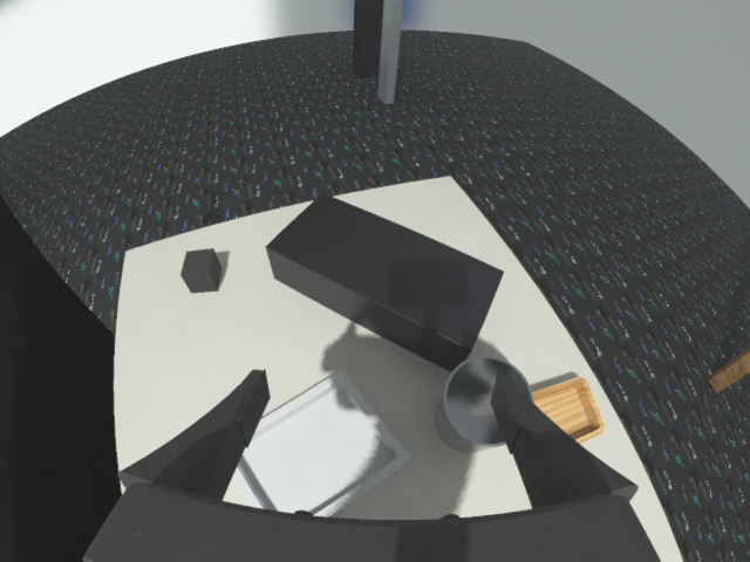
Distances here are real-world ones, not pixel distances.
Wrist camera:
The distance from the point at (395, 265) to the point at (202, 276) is 9 in.
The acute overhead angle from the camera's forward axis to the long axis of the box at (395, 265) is 64°.
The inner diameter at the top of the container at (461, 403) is 3 in.
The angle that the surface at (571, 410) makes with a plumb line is 90°.
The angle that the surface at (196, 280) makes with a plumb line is 0°.
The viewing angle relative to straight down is 37°.
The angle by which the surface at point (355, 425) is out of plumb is 90°.
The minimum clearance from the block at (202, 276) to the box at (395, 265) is 3 in.
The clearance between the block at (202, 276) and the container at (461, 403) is 11 in.
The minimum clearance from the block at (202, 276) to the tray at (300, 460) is 7 in.
